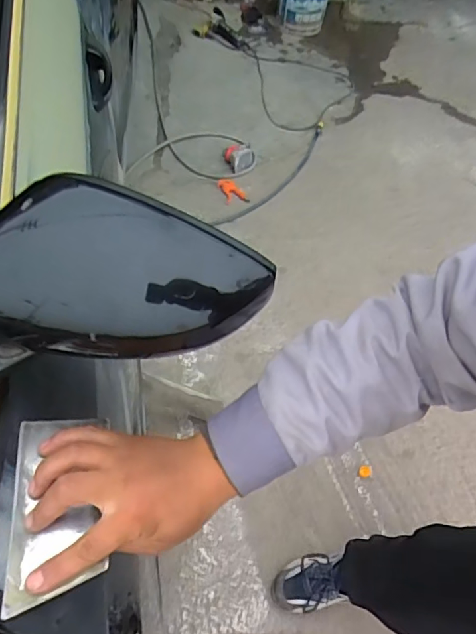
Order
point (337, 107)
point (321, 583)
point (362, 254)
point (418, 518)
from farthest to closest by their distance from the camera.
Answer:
point (337, 107) → point (362, 254) → point (418, 518) → point (321, 583)

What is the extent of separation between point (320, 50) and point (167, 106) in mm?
810

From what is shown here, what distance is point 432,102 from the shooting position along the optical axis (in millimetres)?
2295

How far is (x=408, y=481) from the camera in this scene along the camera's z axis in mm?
1297

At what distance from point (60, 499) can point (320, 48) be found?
8.377ft

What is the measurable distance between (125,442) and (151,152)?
182.2 cm

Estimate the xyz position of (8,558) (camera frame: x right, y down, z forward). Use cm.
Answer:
(-16.8, 17.7, 35.5)

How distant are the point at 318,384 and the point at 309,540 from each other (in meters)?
0.957

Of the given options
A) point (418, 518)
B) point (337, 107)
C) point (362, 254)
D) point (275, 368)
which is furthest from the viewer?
point (337, 107)

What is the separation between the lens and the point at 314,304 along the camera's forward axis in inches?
63.70

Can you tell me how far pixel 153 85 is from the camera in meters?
2.367

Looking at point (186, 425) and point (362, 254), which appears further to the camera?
point (362, 254)

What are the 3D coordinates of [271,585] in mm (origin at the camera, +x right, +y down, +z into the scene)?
(79, 640, 1146)

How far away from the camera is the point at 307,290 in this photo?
1655 millimetres

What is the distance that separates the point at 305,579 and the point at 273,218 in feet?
4.036

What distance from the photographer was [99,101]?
2.785 ft

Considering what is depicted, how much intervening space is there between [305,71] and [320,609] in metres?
2.188

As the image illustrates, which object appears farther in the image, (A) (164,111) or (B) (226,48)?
(B) (226,48)

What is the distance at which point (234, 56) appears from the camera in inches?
98.47

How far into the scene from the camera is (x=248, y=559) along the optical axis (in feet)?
3.834

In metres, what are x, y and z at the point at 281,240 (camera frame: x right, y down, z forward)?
(0.163, -0.285, 1.802)

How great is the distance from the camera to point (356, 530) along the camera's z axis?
48.36 inches

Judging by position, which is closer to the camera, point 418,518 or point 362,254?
point 418,518
